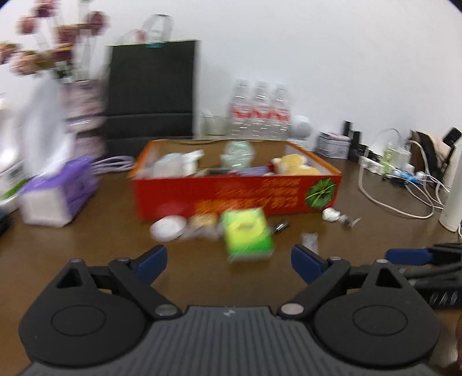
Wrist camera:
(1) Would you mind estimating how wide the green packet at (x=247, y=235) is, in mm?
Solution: 54 millimetres
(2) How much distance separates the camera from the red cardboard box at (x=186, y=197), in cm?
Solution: 29.3 centimetres
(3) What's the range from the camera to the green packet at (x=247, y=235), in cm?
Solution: 24.9 centimetres
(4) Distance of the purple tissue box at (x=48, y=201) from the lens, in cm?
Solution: 24.3 centimetres
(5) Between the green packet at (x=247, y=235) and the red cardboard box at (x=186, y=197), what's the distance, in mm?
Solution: 101 millimetres
